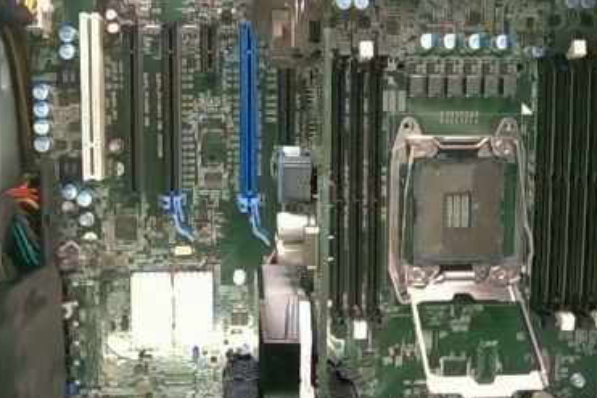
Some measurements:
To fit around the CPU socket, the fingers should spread 78 mm.
